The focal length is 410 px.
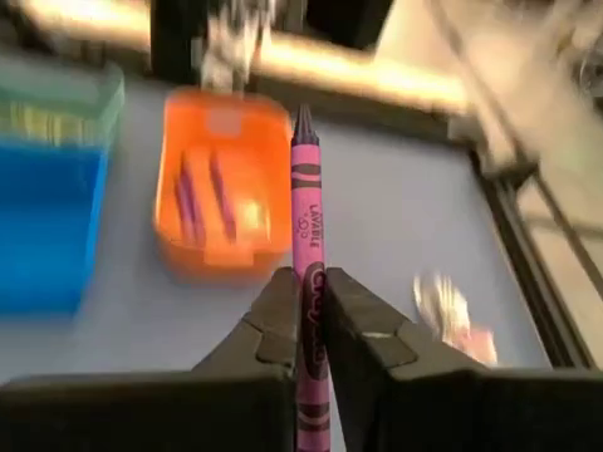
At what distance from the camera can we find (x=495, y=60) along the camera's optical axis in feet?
10.165

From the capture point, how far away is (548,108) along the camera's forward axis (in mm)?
2765

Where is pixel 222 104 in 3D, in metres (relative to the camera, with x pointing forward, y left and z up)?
(0.354, 0.069, 0.106)

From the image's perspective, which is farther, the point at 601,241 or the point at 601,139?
the point at 601,139

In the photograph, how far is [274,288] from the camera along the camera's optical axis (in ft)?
0.298

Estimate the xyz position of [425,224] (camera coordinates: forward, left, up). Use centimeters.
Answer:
(40.1, -11.7, 0.2)

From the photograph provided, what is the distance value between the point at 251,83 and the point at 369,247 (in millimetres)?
239

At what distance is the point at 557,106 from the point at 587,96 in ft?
1.491

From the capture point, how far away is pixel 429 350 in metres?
0.066

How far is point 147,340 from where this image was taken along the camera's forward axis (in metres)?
0.255

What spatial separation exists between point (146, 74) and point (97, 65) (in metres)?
0.053

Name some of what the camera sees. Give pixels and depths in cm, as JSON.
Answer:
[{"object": "pink crayon", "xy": [307, 188], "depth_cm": 10.3}]

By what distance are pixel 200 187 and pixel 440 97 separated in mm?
393

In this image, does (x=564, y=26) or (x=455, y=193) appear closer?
(x=455, y=193)

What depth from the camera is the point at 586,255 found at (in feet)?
6.026

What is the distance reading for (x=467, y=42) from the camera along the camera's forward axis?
3219mm

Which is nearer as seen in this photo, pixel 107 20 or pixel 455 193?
pixel 455 193

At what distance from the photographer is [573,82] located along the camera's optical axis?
318.8 centimetres
